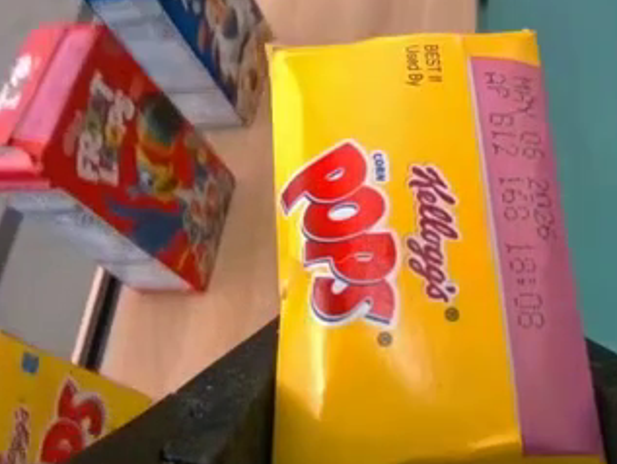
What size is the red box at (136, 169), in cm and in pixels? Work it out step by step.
Real span: about 12.4 cm
Endpoints: (6, 84), (223, 227)
Span in the image = sqrt((223 - 6)^2 + (227 - 84)^2) = 260 px
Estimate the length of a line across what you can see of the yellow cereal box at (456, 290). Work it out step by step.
Real span: about 3.8 cm
Endpoints: (283, 296), (573, 287)
Span in the image = sqrt((573 - 283)^2 + (296 - 287)^2) = 290 px
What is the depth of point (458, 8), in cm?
37.2
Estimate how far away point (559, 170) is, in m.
0.346
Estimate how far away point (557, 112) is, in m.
0.364
